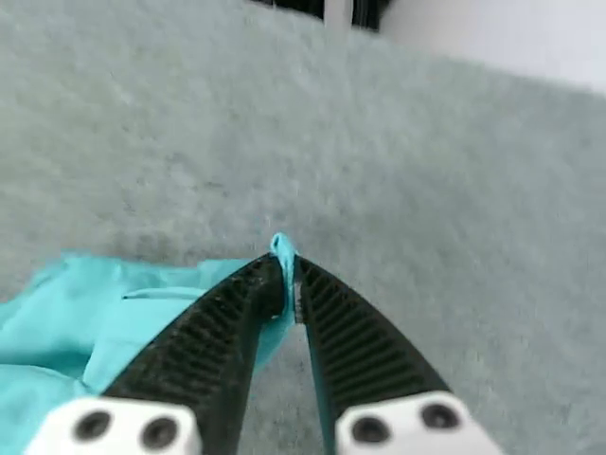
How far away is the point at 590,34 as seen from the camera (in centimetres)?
49.0

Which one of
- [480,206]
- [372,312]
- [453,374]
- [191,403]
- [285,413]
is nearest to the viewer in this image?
[191,403]

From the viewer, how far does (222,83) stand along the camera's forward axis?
1.113 feet

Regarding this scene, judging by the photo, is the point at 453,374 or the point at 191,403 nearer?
the point at 191,403

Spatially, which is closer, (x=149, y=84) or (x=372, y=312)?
(x=372, y=312)

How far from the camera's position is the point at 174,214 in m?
0.306

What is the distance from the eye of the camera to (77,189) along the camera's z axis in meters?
0.293

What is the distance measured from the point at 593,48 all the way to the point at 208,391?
0.580m

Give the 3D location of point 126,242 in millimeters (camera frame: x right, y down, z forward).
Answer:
(-117, 14, 294)

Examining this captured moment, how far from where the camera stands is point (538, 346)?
14.29 inches

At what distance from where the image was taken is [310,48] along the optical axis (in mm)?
367

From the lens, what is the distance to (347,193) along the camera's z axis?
0.347 m

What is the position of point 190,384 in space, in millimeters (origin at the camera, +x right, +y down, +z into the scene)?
(-21, 33, 86)

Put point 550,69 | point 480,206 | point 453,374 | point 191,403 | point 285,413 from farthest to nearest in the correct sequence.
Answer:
point 550,69
point 480,206
point 453,374
point 285,413
point 191,403

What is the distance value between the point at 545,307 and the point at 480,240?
0.081 metres

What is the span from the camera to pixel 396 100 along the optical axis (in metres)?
0.379

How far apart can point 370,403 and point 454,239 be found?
0.309m

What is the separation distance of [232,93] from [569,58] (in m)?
0.426

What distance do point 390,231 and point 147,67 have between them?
0.228 metres

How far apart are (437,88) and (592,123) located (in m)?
0.176

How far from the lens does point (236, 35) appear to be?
35.2 centimetres

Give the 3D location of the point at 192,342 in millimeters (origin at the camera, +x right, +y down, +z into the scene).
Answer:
(-24, 27, 98)
